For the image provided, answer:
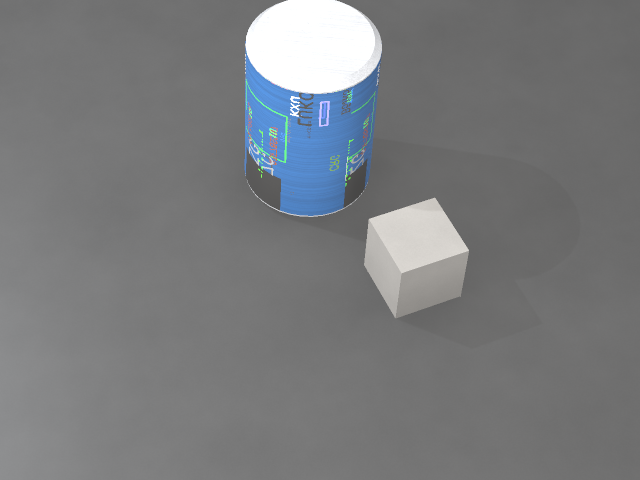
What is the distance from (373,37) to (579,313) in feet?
0.63

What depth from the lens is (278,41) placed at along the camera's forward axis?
0.84m

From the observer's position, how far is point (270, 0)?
1.02 metres

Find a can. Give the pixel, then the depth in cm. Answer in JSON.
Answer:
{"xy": [310, 105], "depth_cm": 82.7}

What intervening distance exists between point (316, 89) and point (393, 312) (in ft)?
0.44

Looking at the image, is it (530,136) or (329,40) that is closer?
(329,40)

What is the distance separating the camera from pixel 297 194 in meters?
0.88

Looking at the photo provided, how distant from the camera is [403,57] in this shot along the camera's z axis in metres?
0.99

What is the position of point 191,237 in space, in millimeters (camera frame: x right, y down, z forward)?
(-74, -1, 891)

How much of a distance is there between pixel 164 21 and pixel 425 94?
17.6 centimetres

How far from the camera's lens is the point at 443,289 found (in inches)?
33.81

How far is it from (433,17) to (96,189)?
25.8cm

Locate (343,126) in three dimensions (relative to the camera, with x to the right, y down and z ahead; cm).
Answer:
(1.3, -6.2, 84.6)

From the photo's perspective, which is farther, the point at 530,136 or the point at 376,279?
the point at 530,136

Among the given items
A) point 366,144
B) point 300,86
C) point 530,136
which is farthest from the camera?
point 530,136

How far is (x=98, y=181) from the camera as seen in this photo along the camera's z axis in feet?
3.00

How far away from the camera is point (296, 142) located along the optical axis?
33.49 inches

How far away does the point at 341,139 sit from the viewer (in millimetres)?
854
